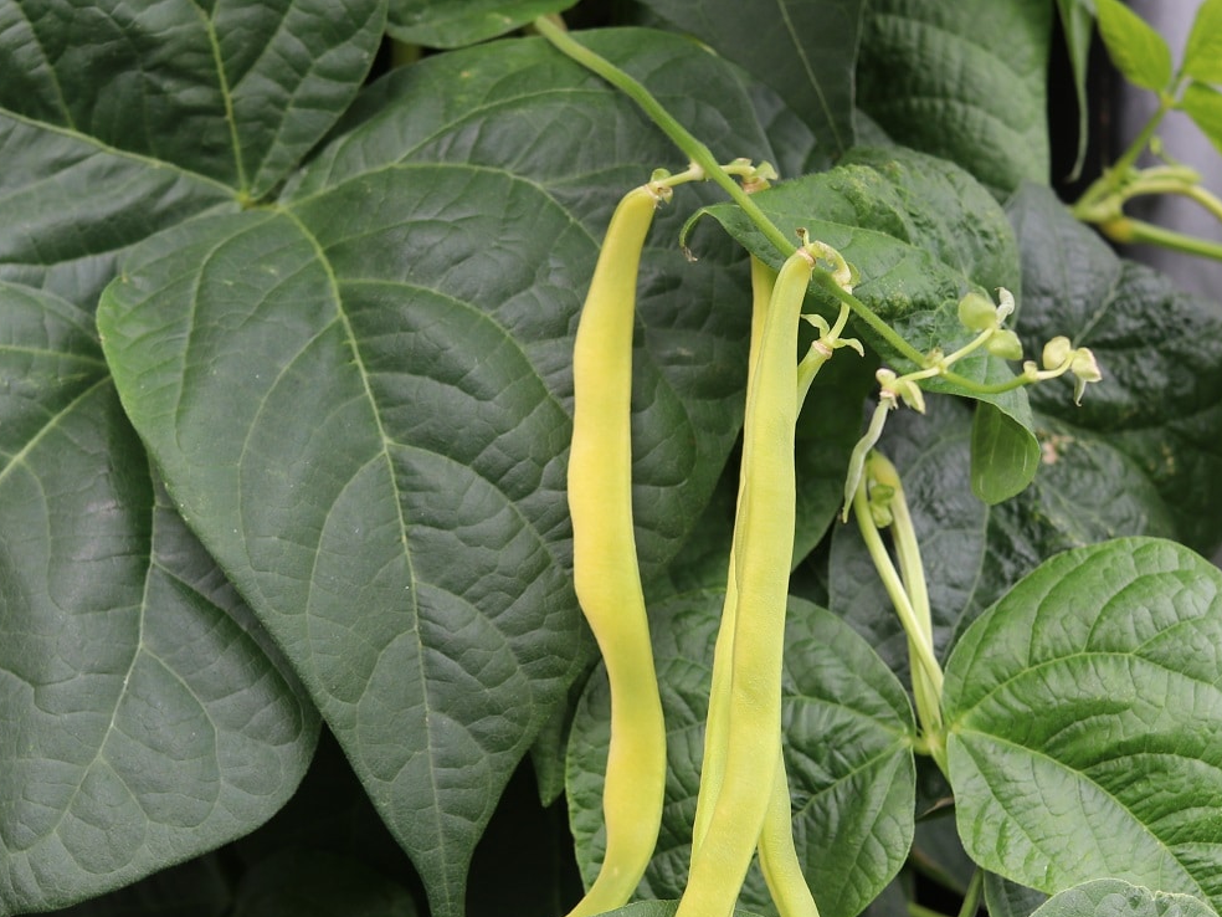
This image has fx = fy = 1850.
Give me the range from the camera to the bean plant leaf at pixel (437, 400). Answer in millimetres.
305 mm

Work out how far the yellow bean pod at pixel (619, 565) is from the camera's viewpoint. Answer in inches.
11.4 in

